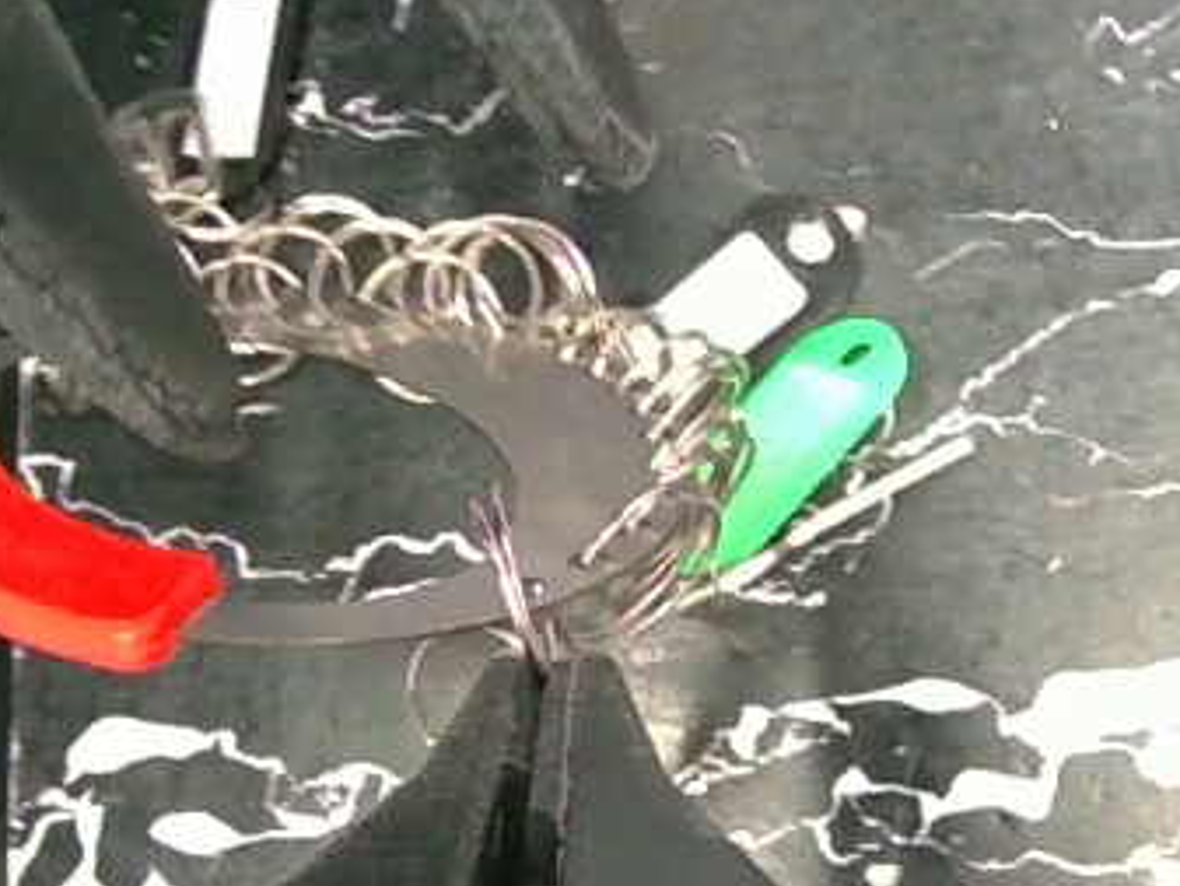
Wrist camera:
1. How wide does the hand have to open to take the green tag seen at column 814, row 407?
~1.7 cm
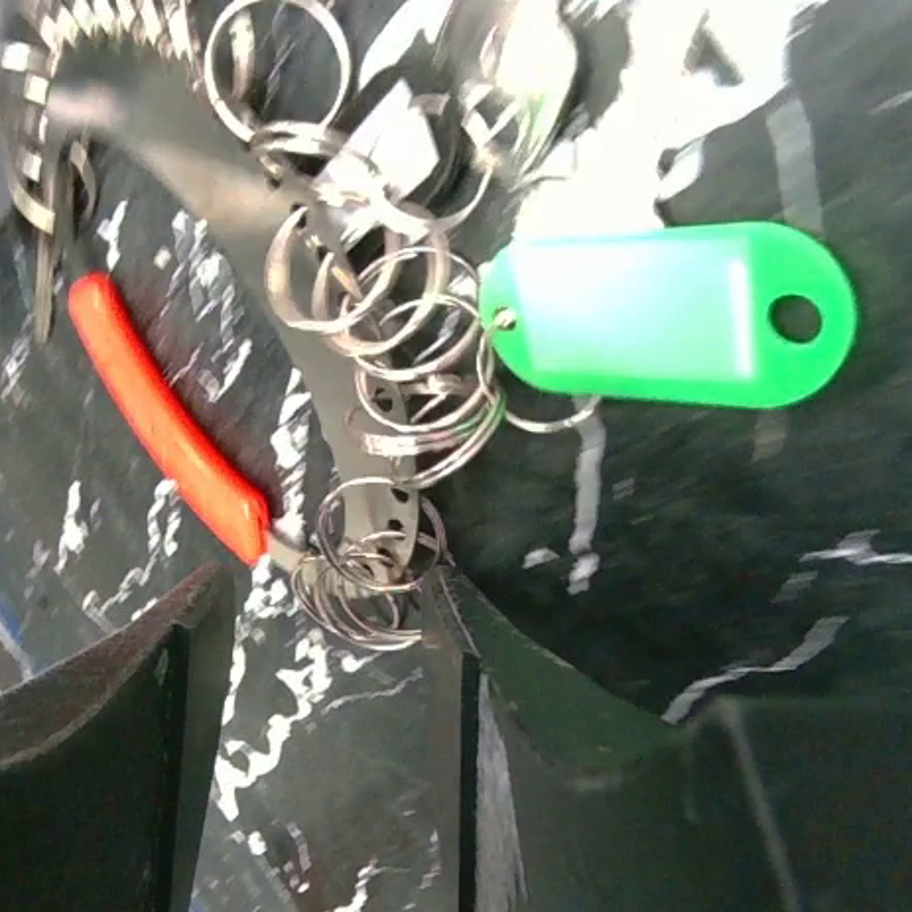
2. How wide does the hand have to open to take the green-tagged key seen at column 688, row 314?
~2.1 cm
